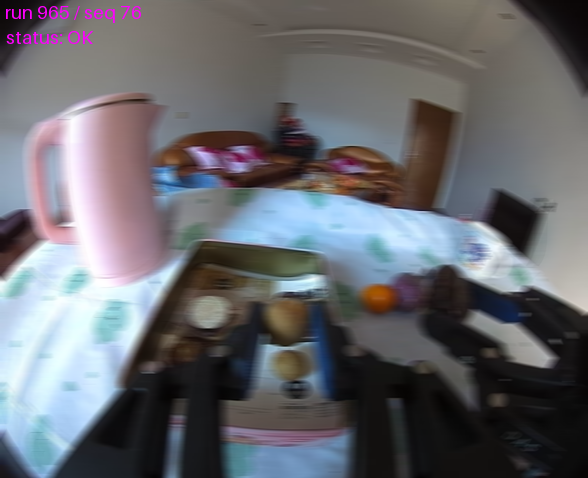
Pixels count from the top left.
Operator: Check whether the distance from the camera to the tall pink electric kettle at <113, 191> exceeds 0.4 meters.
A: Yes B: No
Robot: B
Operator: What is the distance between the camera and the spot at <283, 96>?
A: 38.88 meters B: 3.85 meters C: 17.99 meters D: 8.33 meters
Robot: B
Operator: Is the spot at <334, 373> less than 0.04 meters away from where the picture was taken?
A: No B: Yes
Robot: A
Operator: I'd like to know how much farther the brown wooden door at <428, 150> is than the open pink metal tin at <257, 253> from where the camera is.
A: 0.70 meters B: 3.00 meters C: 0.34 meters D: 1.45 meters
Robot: B
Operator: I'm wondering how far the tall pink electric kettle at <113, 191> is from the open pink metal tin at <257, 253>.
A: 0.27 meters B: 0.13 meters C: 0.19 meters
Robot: C
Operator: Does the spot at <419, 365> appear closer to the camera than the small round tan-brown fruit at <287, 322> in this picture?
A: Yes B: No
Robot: A
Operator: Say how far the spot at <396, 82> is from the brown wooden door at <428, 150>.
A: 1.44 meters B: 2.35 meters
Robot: A
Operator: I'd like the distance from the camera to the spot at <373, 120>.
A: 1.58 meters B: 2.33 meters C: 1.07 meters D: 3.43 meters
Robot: D
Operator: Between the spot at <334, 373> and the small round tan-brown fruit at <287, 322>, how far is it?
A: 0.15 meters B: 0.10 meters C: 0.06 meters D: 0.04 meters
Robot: D
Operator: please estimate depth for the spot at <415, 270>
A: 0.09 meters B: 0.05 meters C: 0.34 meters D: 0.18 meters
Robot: C
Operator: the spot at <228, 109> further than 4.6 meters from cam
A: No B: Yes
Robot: A
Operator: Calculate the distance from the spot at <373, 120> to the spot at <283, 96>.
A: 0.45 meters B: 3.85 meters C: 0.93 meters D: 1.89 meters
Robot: D
